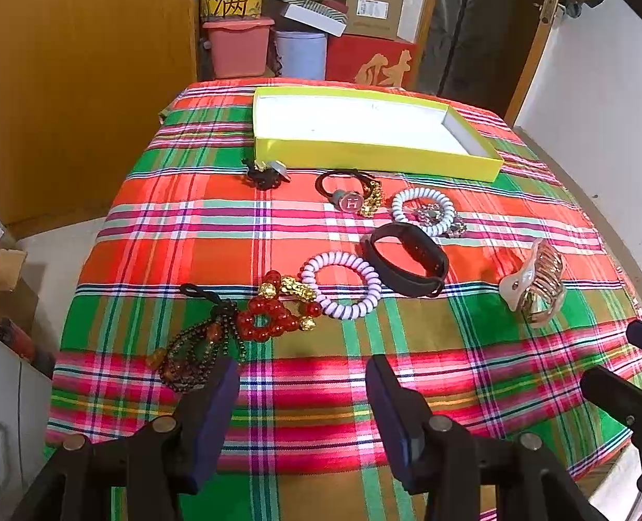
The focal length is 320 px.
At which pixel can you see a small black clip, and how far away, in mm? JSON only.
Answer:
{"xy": [264, 173], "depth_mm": 261}

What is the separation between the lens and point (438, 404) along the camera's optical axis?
16.8cm

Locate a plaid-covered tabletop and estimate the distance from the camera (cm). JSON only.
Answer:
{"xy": [309, 435], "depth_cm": 15.0}

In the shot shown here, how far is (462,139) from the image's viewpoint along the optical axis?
389 mm

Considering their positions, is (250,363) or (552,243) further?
(552,243)

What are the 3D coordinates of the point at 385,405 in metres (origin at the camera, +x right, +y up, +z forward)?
(0.021, -0.045, 0.091)

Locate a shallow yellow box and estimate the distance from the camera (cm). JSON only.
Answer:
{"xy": [376, 153], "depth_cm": 29.2}

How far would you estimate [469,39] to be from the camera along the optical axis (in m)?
1.441

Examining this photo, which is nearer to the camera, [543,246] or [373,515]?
[373,515]

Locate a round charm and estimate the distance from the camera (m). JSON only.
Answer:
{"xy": [350, 202], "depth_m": 0.260}

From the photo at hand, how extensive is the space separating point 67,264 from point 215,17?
2.936 feet

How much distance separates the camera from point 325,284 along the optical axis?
216 mm

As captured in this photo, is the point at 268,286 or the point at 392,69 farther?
the point at 392,69

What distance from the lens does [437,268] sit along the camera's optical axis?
0.743 feet

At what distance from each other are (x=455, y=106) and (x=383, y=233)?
41.9 centimetres

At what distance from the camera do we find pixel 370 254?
0.736 feet

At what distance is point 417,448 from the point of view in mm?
68

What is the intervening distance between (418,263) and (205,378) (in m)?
0.171

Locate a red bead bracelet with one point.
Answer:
(275, 316)

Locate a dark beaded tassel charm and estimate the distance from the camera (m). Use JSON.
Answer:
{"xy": [200, 352], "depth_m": 0.170}

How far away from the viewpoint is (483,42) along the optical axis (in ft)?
4.790

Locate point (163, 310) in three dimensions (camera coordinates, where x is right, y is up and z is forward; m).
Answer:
(-0.101, -0.032, 0.185)

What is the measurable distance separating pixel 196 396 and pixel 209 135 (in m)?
0.319
